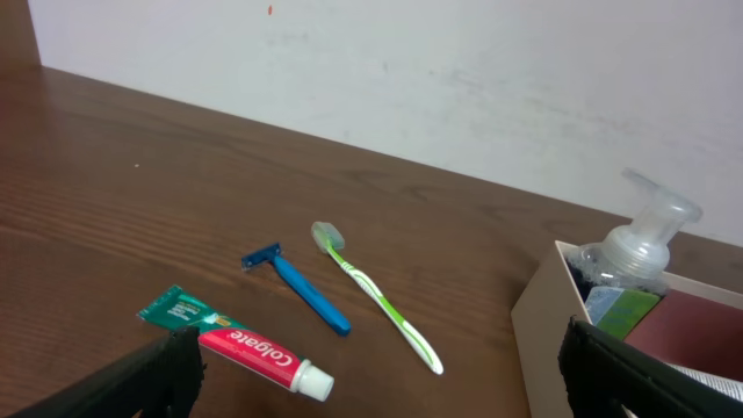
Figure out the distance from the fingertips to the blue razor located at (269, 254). 268 mm
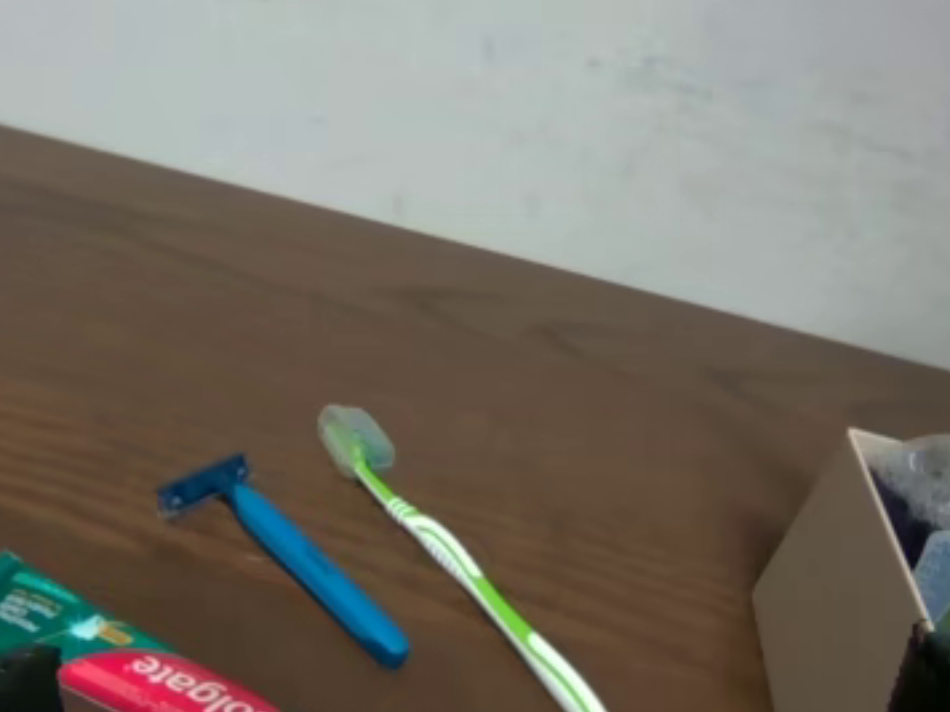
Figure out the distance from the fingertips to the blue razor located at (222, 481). 268 mm
